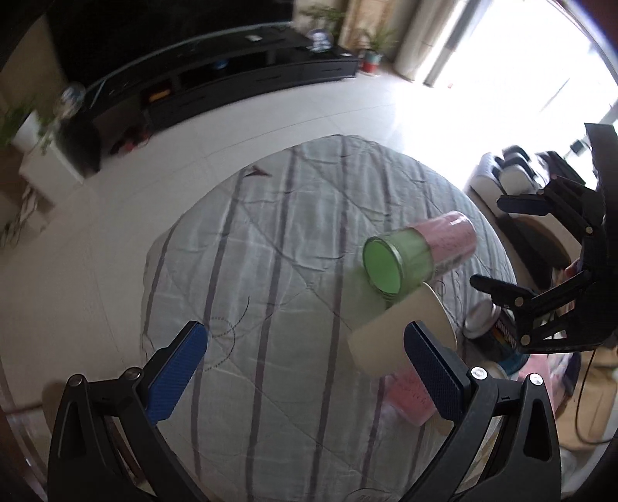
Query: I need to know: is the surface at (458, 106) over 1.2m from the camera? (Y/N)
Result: Y.
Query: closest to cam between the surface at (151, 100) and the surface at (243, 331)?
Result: surface at (243, 331)
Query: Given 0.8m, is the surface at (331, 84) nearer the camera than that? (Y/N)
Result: N.
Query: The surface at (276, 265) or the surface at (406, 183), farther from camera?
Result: surface at (406, 183)
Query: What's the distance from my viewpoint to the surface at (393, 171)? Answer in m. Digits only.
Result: 0.31
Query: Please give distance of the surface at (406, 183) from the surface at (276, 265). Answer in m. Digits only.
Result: 0.22
